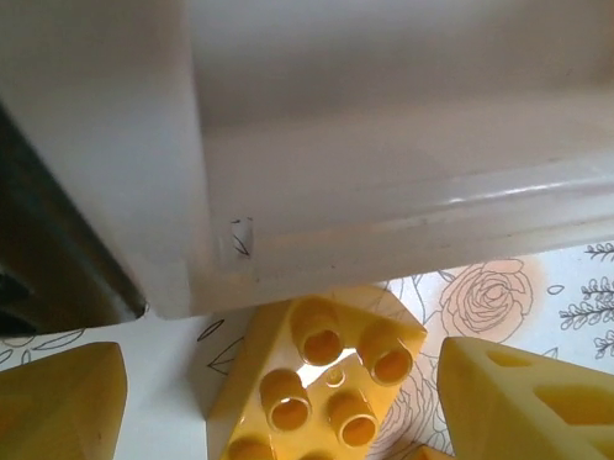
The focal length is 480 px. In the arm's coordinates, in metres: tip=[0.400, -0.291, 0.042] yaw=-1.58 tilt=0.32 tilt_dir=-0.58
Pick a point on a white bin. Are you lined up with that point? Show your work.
White bin: at (392, 36)
Spot straight below the gripper: (279, 354)
Gap right in the picture ≈ 0.028 m
Gap up in the picture ≈ 0.063 m
Picture right, in the arm's axes = (cos(yaw), sin(yaw)) = (cos(-1.58), sin(-1.58)) = (-0.009, -1.000)
Picture up, in the arm's axes = (-sin(yaw), cos(yaw)) = (1.000, -0.009)
Move = gap right · picture right + gap up · picture up = 0.028 · (-0.009, -1.000) + 0.063 · (1.000, -0.009) = (0.063, -0.029) m
New position = tip + move = (0.400, -0.291) + (0.063, -0.029) = (0.463, -0.320) m
Distance to move = √(0.063² + (-0.029)²) = 0.069 m
Lined up (within 0.02 m)? 0.069 ≥ 0.02, so no
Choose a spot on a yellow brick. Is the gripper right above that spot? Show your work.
Yellow brick: at (312, 402)
Spot straight below the gripper: (279, 354)
Gap right in the picture ≈ 0.007 m
Gap up in the picture ≈ -0.012 m
Picture right, in the arm's axes = (cos(yaw), sin(yaw)) = (cos(-1.58), sin(-1.58)) = (-0.009, -1.000)
Picture up, in the arm's axes = (-sin(yaw), cos(yaw)) = (1.000, -0.009)
Move = gap right · picture right + gap up · picture up = 0.007 · (-0.009, -1.000) + (-0.012) · (1.000, -0.009) = (-0.012, -0.007) m
New position = tip + move = (0.400, -0.291) + (-0.012, -0.007) = (0.388, -0.298) m
Distance to move = √((-0.012)² + (-0.007)²) = 0.014 m
Lined up (within 0.02 m)? 0.014 < 0.02, so yes
